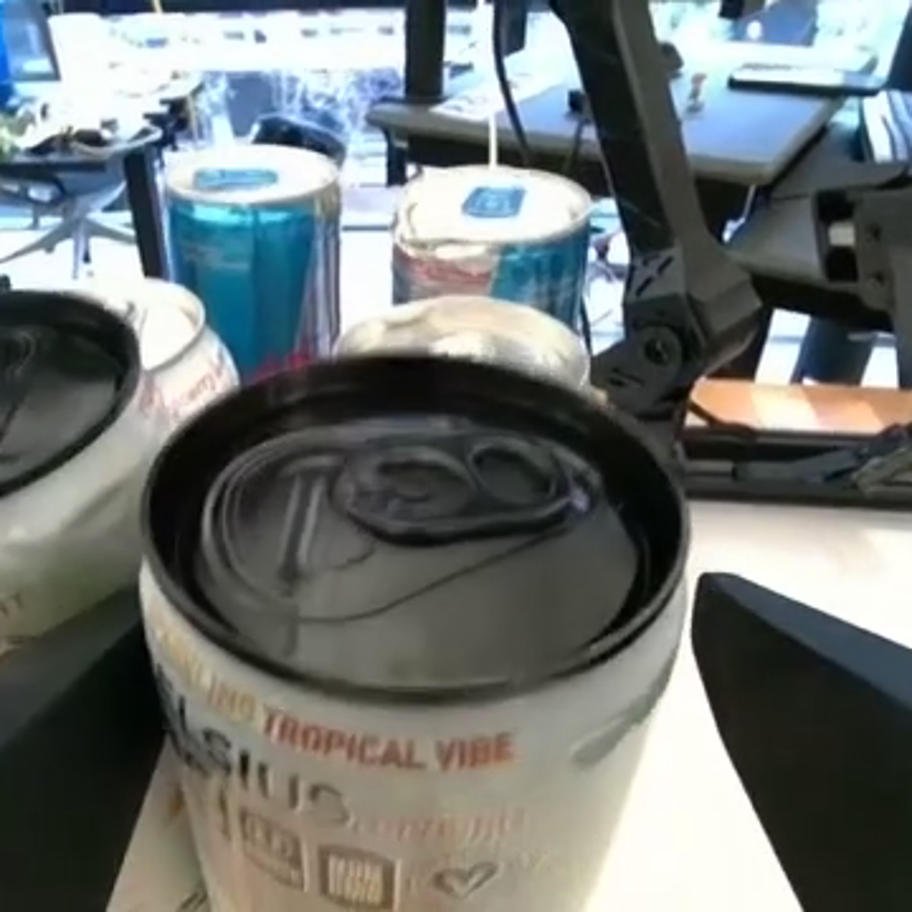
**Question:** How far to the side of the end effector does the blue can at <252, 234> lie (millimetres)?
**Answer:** That's 39mm to the left.

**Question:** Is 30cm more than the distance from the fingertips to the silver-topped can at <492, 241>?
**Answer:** yes

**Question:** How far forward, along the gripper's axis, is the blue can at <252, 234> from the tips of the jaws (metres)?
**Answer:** About 0.136m, forward only.

